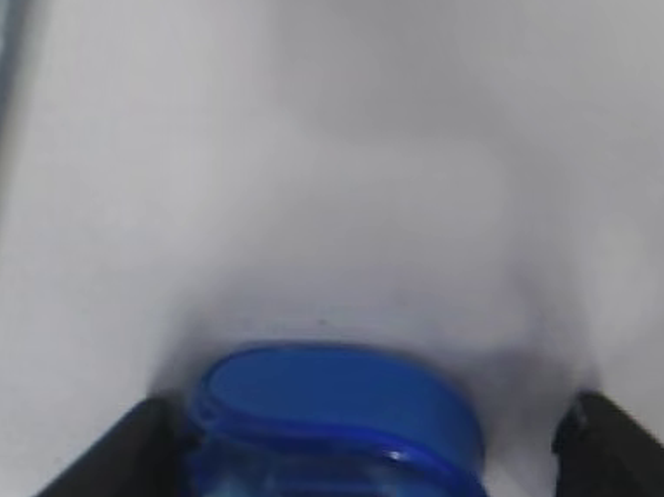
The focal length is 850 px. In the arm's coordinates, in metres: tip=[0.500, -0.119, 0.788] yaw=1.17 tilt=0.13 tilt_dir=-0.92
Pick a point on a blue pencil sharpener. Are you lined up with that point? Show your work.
Blue pencil sharpener: at (336, 494)
Spot straight below the gripper: (364, 421)
Offset right in the picture ≈ -0.002 m
Offset up in the picture ≈ 0.008 m (as if seen from straight overhead; perspective puts the point's pixel below the landing spot)
Picture right, in the arm's axes = (cos(yaw), sin(yaw)) = (cos(1.17), sin(1.17)) = (0.390, 0.921)
Picture up, in the arm's axes = (-sin(yaw), cos(yaw)) = (-0.921, 0.390)
Move = offset right × picture right + offset up × picture up = -0.002 × (0.390, 0.921) + 0.008 × (-0.921, 0.390) = (-0.008, 0.001) m
Goal = tip + move = (0.500, -0.119) + (-0.008, 0.001) = (0.492, -0.118) m
Distance to move = √((-0.008)² + 0.001²) = 0.008 m
Lined up (within 0.02 m)? 0.008 < 0.02, so yes
